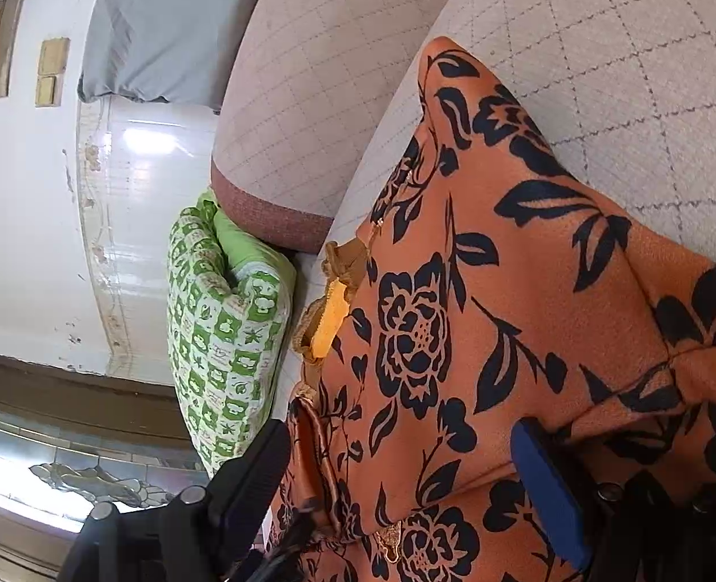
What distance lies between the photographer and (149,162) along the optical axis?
0.677 meters

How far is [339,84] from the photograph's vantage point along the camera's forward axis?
361 mm

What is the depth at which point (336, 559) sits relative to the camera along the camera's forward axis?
0.231 m

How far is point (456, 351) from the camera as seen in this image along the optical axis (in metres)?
0.132

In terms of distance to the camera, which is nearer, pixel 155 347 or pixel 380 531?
pixel 380 531

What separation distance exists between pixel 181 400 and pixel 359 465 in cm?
52.8

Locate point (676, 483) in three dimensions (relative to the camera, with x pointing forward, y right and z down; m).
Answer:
(0.048, 0.076, 0.045)

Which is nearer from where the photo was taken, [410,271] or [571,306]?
[571,306]

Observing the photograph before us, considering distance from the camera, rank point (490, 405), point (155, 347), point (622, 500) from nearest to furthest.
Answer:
point (622, 500), point (490, 405), point (155, 347)

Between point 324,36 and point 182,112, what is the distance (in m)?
0.449

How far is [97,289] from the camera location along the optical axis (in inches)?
35.67

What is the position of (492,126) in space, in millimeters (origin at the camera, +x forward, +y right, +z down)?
(106, 44, -58)

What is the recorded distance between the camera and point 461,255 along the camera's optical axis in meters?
0.129

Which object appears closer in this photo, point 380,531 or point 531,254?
point 531,254

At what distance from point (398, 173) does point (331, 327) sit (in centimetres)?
14.5

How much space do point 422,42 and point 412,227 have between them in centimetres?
28.4

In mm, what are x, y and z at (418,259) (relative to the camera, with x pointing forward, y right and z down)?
(174, 30, -16)

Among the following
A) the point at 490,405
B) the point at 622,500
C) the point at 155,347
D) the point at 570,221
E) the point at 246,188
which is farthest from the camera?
the point at 155,347

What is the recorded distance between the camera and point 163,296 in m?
0.974

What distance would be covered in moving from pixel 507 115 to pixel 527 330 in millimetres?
74

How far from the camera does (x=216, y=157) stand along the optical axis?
49.5cm

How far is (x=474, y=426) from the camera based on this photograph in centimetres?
11.6
